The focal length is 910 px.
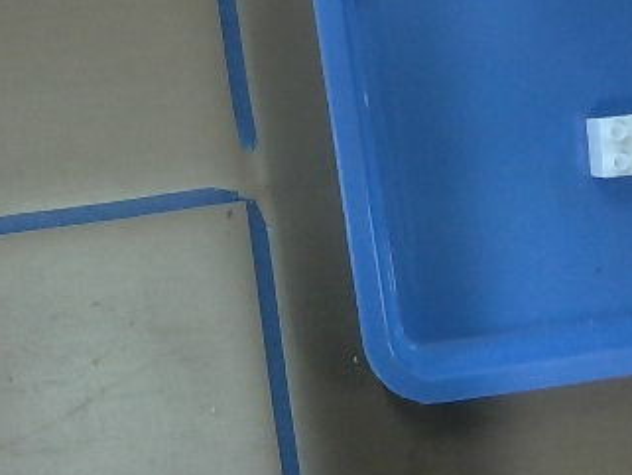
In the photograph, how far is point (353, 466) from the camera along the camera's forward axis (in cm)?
53.1

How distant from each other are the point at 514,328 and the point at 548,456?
7.5cm

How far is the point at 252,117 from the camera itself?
0.512 m

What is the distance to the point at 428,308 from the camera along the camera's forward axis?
0.527m

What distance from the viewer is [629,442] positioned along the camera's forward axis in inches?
21.26

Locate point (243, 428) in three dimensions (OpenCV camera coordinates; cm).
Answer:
(-4.2, 10.8, 52.5)

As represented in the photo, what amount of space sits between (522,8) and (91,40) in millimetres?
245

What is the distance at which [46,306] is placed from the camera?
20.19 inches

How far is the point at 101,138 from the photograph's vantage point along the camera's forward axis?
507mm

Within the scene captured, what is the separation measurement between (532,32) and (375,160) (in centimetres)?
11.5

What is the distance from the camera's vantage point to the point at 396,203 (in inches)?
20.53

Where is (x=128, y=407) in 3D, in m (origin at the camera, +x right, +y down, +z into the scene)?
(-0.107, 0.096, 0.521)

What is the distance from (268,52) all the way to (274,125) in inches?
1.64

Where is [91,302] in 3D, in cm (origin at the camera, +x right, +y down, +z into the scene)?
(-12.8, 3.7, 51.4)

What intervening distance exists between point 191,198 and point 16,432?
0.547 feet

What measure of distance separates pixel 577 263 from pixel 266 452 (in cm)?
20.7

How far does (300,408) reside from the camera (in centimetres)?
52.7

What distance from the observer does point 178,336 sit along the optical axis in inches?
20.43
